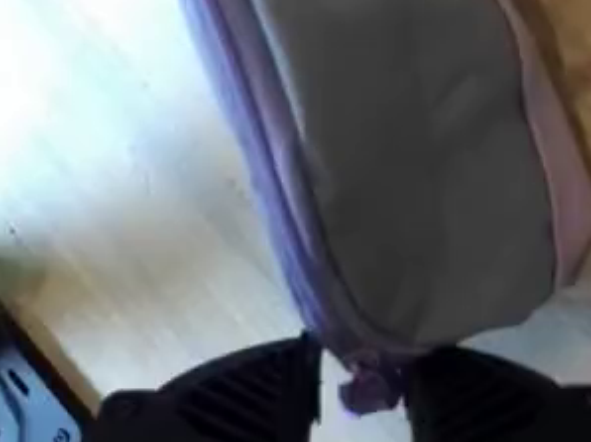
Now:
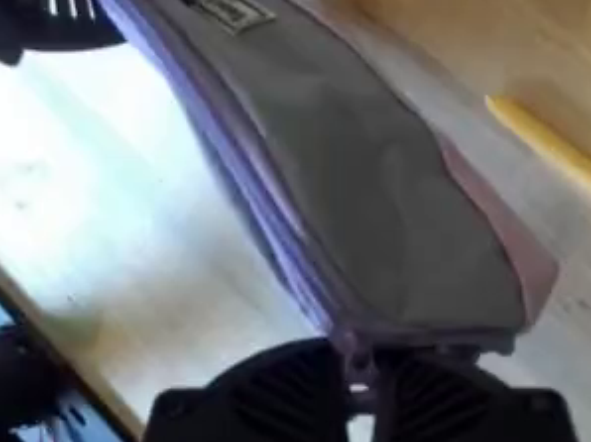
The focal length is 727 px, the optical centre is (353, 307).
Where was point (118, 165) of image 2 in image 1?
[83, 56]
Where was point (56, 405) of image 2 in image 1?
out of view
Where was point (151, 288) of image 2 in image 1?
[122, 231]
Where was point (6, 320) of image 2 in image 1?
out of view
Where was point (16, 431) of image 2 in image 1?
out of view
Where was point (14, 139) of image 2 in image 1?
out of view
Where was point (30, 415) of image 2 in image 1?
out of view
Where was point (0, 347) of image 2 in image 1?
out of view
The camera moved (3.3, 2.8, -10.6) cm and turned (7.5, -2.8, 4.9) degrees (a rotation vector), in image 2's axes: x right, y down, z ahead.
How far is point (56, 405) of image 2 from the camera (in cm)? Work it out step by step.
Match in image 1: out of view, so can't triangulate
Depth by eye ≈ 47.5 cm
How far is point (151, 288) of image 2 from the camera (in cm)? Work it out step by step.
Match in image 1: (122, 231)
Lens distortion: small
Without the rotation = (122, 231) rotated by (-7.5, 2.8, -4.9) degrees = (160, 345)
Parallax in y = 345 - 288 = 57 px
Pixels from centre = 345 - 307 = 38 px
Depth = (focal length × move down - pixels from centre × move ahead) / parallax = (727 × 2.8 - 38 × (-10.6)) / 57 = (2035.6 - (-402.8)) / 57 = 2438.4 / 57 = 42.8 cm
